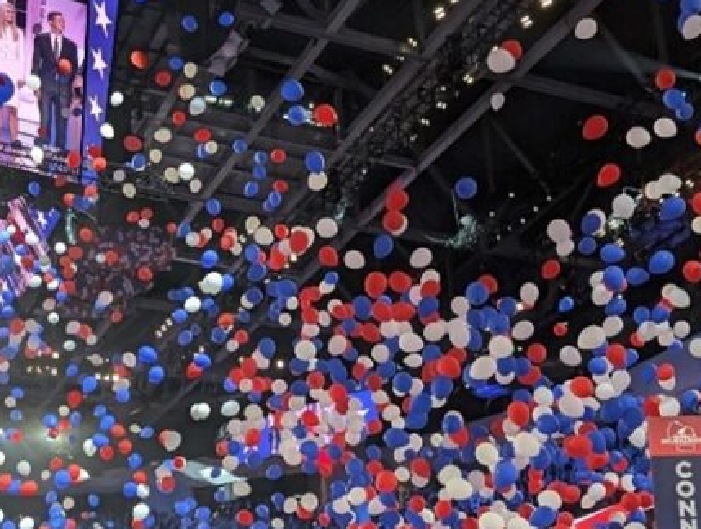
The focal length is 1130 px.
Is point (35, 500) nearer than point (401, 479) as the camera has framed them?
No

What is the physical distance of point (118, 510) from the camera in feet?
81.1

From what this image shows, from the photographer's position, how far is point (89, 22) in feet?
30.4

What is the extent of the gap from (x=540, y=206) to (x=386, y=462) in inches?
258

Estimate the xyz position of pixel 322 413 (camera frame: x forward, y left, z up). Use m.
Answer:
(10.86, 0.27, -1.45)

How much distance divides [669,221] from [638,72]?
1.88 m

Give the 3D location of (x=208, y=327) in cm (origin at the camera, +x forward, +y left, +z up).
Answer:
(1521, 193, -86)

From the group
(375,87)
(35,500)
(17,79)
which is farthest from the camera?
(35,500)

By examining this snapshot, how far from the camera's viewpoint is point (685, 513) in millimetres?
6337

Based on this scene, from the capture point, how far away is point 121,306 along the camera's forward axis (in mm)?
13182

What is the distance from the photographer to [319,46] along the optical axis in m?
10.8

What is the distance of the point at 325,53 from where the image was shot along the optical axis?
38.8 ft

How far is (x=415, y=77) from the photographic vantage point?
432 inches

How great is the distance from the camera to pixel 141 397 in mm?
17647

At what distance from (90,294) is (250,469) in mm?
9085

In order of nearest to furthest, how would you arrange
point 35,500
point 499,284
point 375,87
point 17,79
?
point 17,79
point 375,87
point 499,284
point 35,500

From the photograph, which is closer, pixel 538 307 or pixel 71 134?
pixel 71 134

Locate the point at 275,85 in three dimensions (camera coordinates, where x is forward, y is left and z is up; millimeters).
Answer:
(11510, 766, 1769)

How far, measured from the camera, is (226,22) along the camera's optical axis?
959cm

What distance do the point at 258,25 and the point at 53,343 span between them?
625 centimetres

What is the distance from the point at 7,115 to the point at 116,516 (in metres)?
17.3

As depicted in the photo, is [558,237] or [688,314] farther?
[688,314]

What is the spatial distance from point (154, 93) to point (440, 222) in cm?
437
